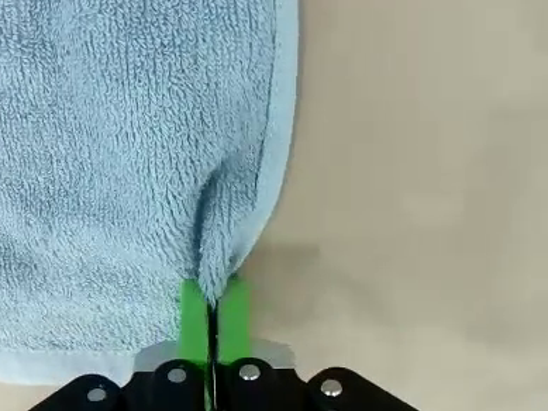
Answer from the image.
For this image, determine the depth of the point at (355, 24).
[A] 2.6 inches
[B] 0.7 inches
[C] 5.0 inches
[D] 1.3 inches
[C] 5.0 inches

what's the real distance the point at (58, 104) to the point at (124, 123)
0.8 inches.

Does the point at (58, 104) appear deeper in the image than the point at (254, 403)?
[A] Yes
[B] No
[A] Yes

